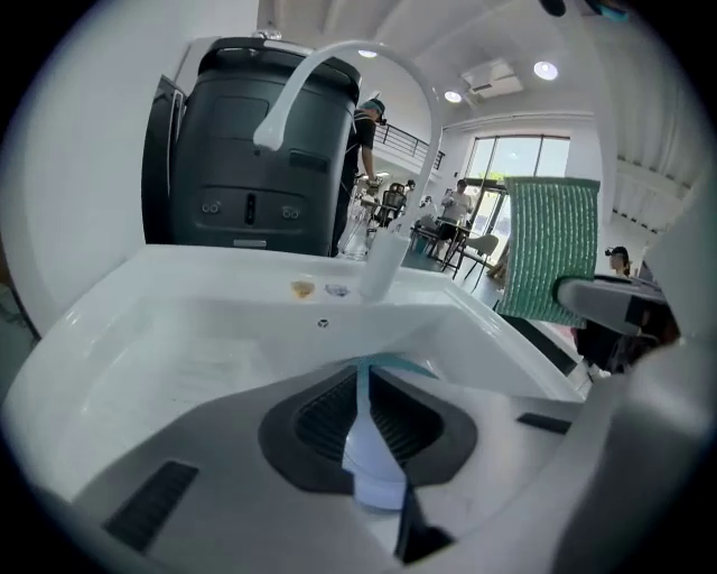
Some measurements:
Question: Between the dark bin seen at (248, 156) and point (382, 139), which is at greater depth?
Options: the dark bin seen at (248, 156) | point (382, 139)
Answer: point (382, 139)

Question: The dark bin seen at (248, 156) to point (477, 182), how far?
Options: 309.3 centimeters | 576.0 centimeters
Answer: 576.0 centimeters

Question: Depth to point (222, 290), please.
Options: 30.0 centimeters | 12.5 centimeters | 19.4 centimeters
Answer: 19.4 centimeters

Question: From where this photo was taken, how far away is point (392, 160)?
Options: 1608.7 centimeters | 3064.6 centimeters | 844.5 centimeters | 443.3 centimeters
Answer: 443.3 centimeters

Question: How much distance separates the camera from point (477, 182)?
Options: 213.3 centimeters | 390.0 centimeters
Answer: 390.0 centimeters

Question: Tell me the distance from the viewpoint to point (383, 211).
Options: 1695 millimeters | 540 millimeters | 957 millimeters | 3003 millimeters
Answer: 3003 millimeters

